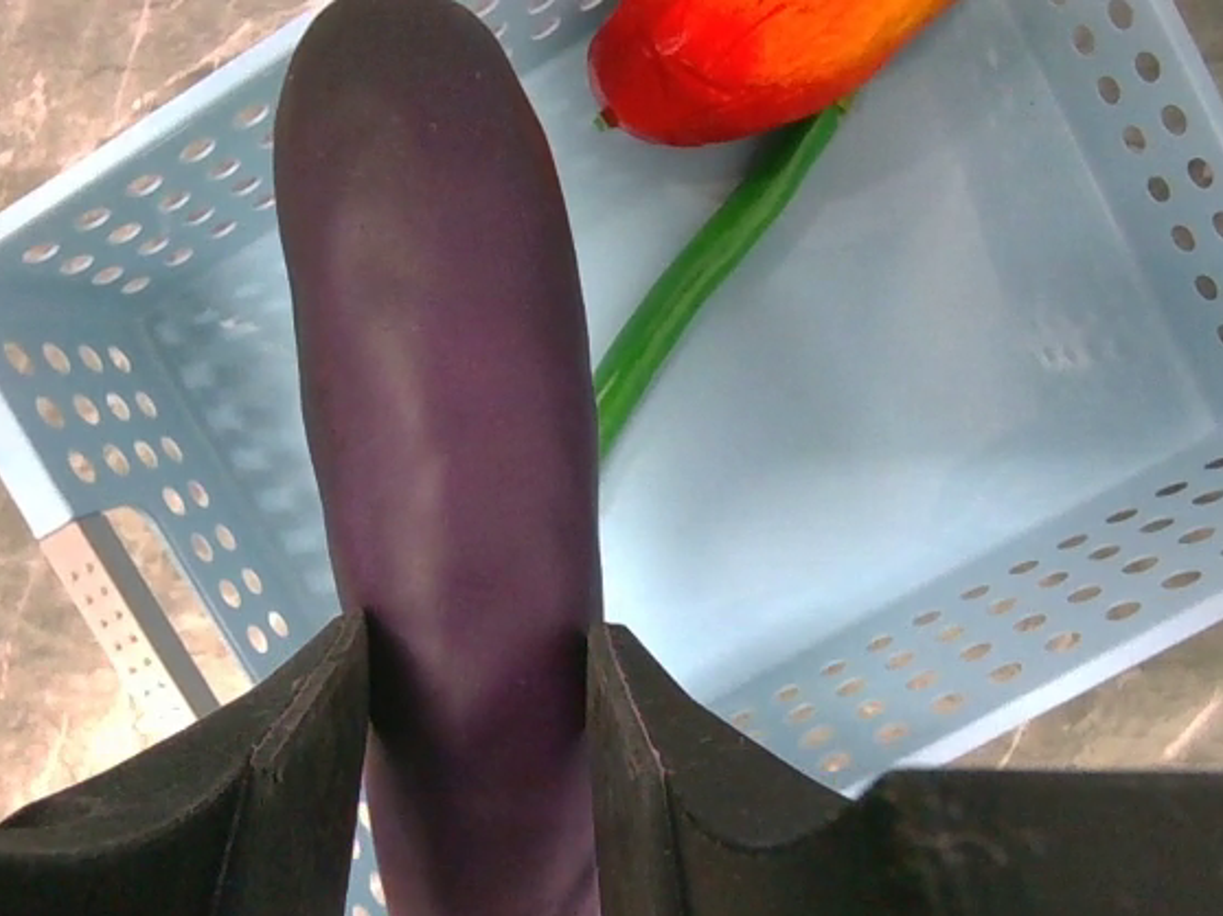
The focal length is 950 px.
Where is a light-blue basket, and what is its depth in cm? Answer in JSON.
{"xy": [25, 329], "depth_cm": 22.9}
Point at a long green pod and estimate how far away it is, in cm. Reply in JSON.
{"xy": [704, 275], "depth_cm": 26.8}
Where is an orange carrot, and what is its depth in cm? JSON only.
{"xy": [748, 55], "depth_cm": 22.7}
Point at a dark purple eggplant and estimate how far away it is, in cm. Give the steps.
Position in the image: (441, 373)
Endpoints: (330, 541), (597, 507)
Size in pixels = √((597 − 330)² + (541 − 507)²) = 269 px
Real size ≈ 4.3 cm
Depth = focal length × real size ÷ size in pixels = 950 × 4.3 ÷ 269 = 15.2 cm
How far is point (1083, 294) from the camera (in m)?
0.275
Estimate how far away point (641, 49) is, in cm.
23.5
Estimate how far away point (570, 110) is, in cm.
27.6
